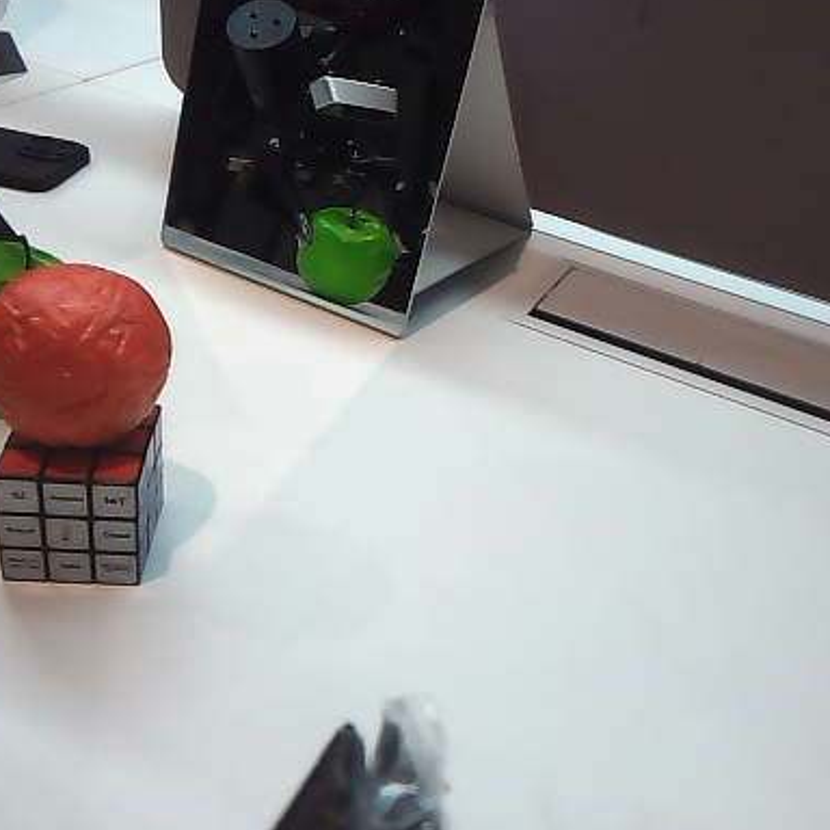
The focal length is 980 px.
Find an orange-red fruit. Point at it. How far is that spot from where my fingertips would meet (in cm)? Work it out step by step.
Where the fingertips would meet: pixel (374, 742), depth ≈ 9.6 cm
Orange-red fruit: pixel (72, 340), depth ≈ 37.8 cm
Forward = object depth − fingertip depth = 37.8 − 9.6 = 28.2 cm
Right of the fingertips ≈ -14.2 cm
Down from the fingertips ≈ -4.5 cm
Distance = √(forward² + right² + down²) = √(28.2² + (-14.2)² + (-4.5)²) = 31.9 cm
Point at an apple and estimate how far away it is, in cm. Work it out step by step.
Position in the image: (346, 260)
Edges: (329, 296), (365, 213)
Apparent span = √((365 − 329)² + (296 − 213)²) = 90 px
Real span ≈ 6.1 cm
Depth = focal length × real span ÷ apparent span = 980 × 6.1 ÷ 90 = 66.4 cm
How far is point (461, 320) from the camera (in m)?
0.667
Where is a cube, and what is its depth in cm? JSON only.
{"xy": [76, 513], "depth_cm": 40.5}
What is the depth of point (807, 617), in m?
0.477
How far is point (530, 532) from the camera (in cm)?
49.8
